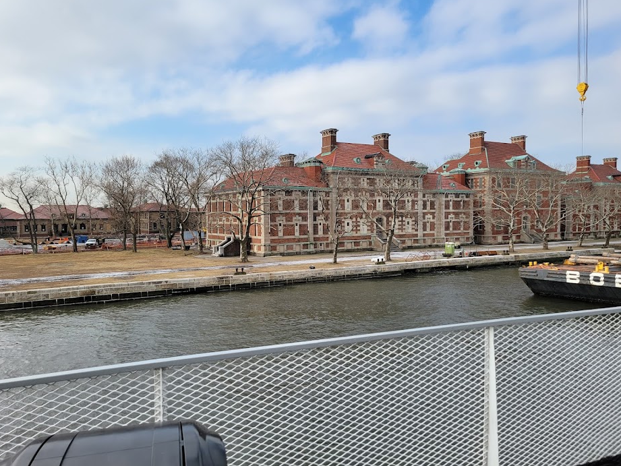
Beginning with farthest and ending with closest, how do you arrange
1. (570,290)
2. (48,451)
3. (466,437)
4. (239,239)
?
(239,239) → (570,290) → (466,437) → (48,451)

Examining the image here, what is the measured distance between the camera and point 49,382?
2520mm

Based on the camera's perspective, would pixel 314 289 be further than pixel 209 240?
No

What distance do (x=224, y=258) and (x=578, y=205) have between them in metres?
48.0

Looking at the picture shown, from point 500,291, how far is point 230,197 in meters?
31.0

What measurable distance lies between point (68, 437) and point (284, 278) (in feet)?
91.8

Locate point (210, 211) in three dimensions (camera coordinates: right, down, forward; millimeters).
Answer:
(-12640, -2725, 55535)

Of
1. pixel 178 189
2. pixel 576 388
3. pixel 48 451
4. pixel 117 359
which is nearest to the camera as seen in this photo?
pixel 48 451

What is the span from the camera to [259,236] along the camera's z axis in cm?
4472

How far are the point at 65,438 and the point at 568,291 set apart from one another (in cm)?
2855

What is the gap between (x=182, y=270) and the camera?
32588 millimetres

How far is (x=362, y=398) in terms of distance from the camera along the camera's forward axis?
417 centimetres

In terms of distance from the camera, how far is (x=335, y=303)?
2369 cm

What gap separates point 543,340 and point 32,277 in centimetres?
3161

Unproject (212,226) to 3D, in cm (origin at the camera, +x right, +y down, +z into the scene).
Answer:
(-1220, -77, 5508)

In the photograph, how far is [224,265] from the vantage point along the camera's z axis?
35.6 m

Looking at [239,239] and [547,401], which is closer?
[547,401]

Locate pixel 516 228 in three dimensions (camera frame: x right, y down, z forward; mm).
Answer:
(27562, -547, 58277)

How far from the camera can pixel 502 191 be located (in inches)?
2141

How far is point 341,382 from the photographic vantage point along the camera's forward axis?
33.1 ft

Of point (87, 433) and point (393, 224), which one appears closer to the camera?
point (87, 433)

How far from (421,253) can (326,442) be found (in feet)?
129

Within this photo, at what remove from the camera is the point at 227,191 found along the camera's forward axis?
160 feet
